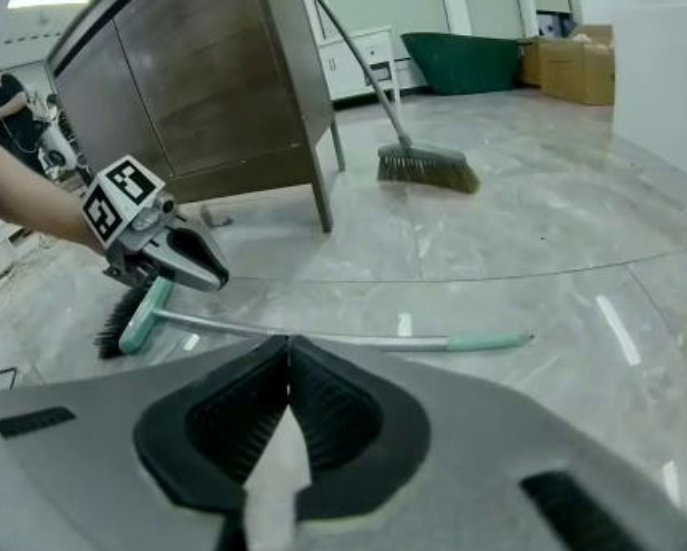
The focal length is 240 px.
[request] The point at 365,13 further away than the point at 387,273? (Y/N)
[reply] Y.
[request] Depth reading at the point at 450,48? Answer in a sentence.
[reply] From the viewpoint of this photo, the point at 450,48 is 1689 millimeters away.
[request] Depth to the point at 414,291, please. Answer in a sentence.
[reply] The distance between the lens and the point at 414,291 is 425 millimeters.
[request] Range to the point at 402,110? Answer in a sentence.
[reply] The photo places the point at 402,110 at a depth of 1787 millimeters.
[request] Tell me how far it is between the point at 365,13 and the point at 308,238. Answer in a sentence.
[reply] As the crow flies, the point at 365,13 to the point at 308,238 is 3360 millimeters.
